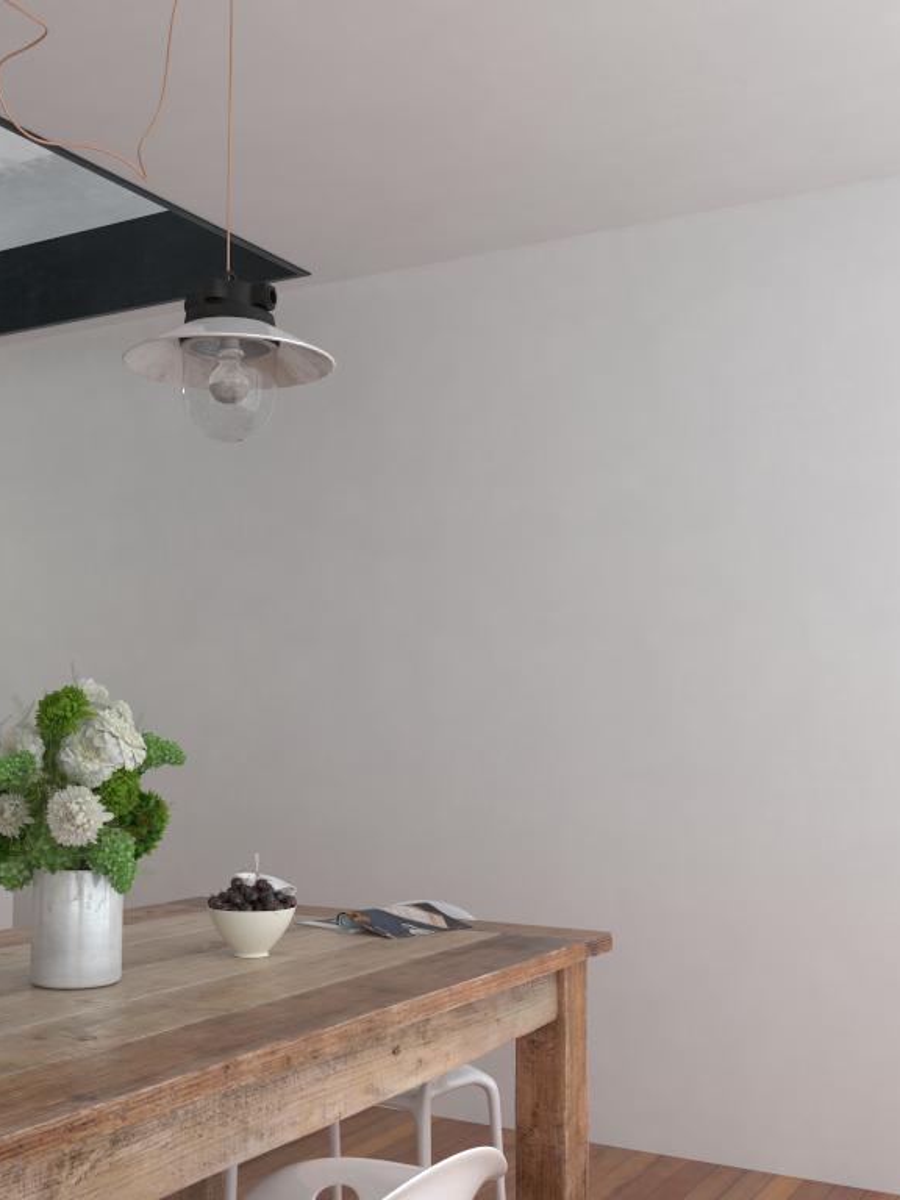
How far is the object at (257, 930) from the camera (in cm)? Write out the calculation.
Opposite edges: (211, 915), (293, 915)
True size ≈ 13.6 cm
Apparent size = 293 - 211 = 82 px
Focal length ≈ 1390 px
Depth = focal length · true size / apparent size = 1390 · 13.6 / 82 = 230.5 cm
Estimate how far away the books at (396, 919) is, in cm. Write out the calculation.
Opposite edges: (301, 920), (469, 926)
True size ≈ 31.9 cm
Apparent size = √((469 - 301)² + (926 - 920)²) = 168 px
Depth = focal length · true size / apparent size = 1390 · 31.9 / 168 = 263.9 cm
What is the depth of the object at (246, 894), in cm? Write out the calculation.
Opposite edges: (208, 900), (296, 900)
True size ≈ 14.6 cm
Apparent size = 296 - 208 = 88 px
Depth = focal length · true size / apparent size = 1390 · 14.6 / 88 = 230.6 cm
